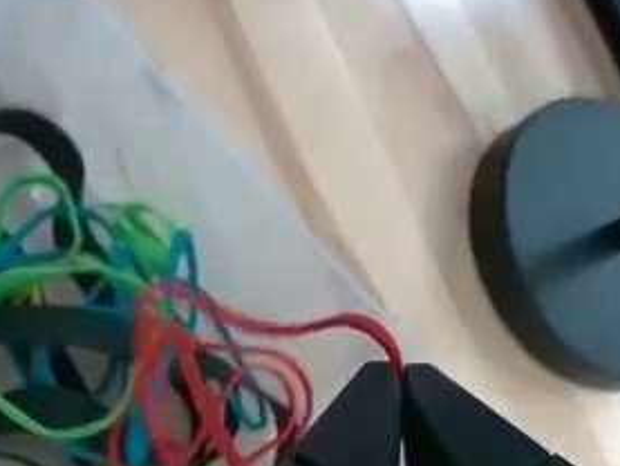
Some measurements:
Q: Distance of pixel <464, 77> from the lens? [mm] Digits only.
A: 386
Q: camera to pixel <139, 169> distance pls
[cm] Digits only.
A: 29.8
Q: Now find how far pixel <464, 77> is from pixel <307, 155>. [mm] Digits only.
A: 109
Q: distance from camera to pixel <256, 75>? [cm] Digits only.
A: 33.5
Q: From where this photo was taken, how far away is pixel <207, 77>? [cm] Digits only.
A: 32.4
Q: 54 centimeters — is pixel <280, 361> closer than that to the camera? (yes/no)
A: yes
